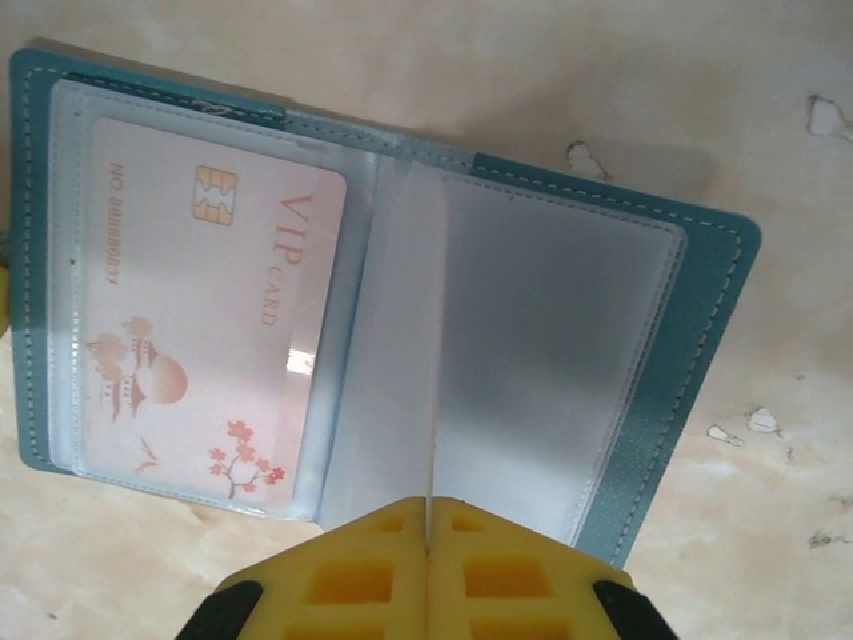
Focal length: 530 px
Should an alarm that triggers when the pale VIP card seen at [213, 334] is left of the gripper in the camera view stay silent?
no

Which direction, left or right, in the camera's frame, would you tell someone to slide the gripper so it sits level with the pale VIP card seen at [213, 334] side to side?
left

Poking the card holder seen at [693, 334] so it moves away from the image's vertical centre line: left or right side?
left

